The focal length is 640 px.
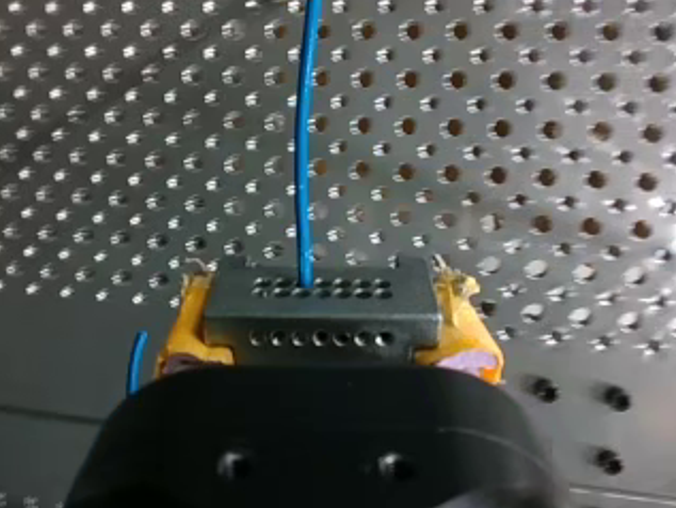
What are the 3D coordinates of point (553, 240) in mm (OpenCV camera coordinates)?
(94, -6, 282)

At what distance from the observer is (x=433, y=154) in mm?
285

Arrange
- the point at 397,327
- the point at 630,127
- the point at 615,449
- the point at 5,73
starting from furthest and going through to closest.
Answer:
the point at 5,73
the point at 615,449
the point at 630,127
the point at 397,327

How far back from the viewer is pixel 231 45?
29.2cm

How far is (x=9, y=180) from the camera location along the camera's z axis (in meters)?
0.323

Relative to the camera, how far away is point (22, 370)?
1.117 ft

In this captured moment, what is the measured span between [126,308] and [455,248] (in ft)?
0.548

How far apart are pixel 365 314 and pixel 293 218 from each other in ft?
0.622

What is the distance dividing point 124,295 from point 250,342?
225 millimetres

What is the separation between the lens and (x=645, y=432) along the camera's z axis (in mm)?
288

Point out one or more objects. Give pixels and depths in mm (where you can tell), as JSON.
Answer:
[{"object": "blue cable", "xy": [303, 137]}, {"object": "black connector", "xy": [318, 297], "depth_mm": 120}]

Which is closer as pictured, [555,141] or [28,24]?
[555,141]

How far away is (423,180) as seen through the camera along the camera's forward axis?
287 millimetres

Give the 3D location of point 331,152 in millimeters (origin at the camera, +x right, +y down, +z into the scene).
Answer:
(-3, -46, 293)

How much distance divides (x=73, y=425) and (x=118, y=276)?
88mm

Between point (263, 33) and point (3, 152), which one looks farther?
point (3, 152)

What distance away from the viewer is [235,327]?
116 mm

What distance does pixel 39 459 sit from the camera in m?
0.348
